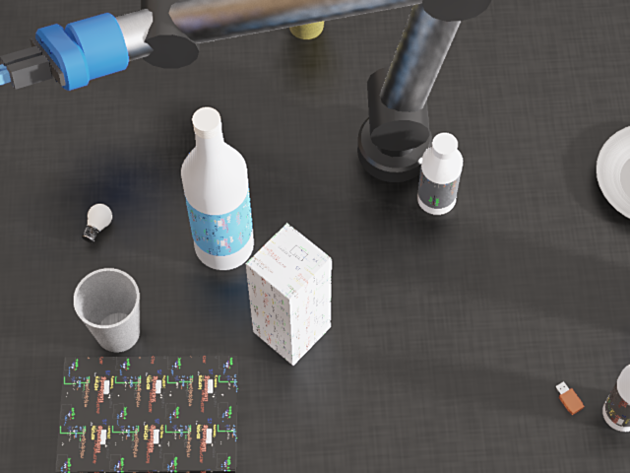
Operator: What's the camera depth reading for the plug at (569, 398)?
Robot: The camera is 1.64 m from the plug at (569, 398).
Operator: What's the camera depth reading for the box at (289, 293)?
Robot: The camera is 1.50 m from the box at (289, 293).
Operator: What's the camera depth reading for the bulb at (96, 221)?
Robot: The camera is 1.73 m from the bulb at (96, 221).
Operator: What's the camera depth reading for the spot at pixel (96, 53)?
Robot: The camera is 1.64 m from the spot at pixel (96, 53).
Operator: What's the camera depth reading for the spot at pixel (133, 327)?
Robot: The camera is 1.63 m from the spot at pixel (133, 327).
